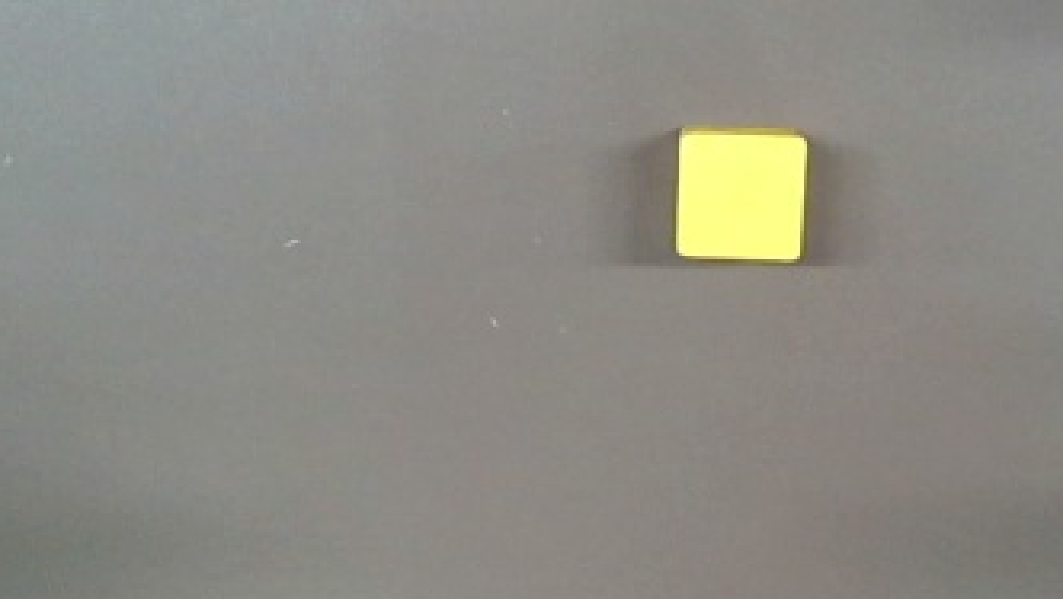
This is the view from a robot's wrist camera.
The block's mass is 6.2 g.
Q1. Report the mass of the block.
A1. The block's mass is 6.2 g.

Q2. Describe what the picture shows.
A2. A single yellow square block with rounded corners sits on a plain grey surface dotted with a few small pale specks.

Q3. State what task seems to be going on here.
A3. The camera seems to be positioned above a yellow block, possibly to pick it up, though no action is visible.

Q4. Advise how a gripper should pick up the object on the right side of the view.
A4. Grasp it by two opposite sides.

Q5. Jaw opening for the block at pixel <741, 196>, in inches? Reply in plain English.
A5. The true width of the block at pixel <741, 196> is 2.1 inches.

